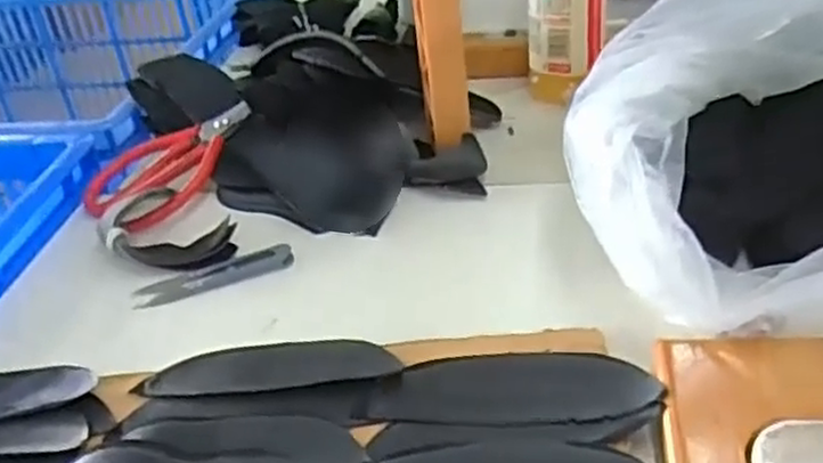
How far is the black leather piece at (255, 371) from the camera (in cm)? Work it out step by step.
Opposite edges: (138, 390), (402, 363)
Physical span ~ 14.8 cm
Span in pixels = sqrt((402 - 138)**2 + (390 - 363)**2) = 265 px
Focal length ~ 820 px
Distance from the camera = focal length * physical span / span in pixels = 820 * 14.8 / 265 = 45.8 cm
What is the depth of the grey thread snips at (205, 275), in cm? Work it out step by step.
Opposite edges: (137, 300), (292, 253)
Physical span ~ 10.5 cm
Span in pixels = sqrt((292 - 137)**2 + (300 - 253)**2) = 162 px
Distance from the camera = focal length * physical span / span in pixels = 820 * 10.5 / 162 = 53.1 cm
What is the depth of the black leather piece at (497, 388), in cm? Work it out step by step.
Opposite edges: (369, 396), (664, 386)
Physical span ~ 14.7 cm
Span in pixels = sqrt((664 - 369)**2 + (396 - 386)**2) = 295 px
Distance from the camera = focal length * physical span / span in pixels = 820 * 14.7 / 295 = 40.9 cm
